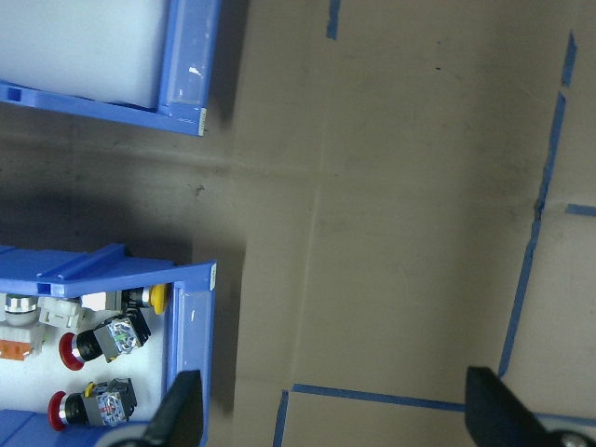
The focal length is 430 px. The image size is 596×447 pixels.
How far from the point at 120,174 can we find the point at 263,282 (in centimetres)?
18.8

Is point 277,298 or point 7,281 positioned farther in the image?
point 277,298

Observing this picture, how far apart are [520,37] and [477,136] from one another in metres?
0.100

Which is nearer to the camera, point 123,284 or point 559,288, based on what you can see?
point 123,284

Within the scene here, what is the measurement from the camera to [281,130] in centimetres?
43.7

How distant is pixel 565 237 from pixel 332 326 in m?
0.260

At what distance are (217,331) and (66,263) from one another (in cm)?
17.4

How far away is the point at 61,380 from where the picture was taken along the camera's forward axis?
0.461m

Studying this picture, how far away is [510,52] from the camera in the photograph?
41.8 cm

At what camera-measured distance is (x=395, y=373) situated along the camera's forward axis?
478 millimetres

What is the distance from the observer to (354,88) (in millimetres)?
428

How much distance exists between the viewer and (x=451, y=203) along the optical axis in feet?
1.457

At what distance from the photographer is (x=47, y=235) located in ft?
1.519

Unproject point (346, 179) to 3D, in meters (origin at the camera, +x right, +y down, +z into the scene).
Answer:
(0.046, -0.045, 0.443)

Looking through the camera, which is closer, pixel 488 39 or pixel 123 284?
pixel 123 284

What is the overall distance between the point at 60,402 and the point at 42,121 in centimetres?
29.3

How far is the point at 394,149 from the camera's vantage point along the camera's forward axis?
0.437m

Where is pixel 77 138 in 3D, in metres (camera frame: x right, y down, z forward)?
(-0.232, -0.087, 0.445)

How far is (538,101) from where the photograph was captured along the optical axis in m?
0.425

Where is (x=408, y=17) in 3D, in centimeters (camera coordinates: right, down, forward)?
(10.3, -19.9, 41.5)

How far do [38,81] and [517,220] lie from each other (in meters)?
0.496
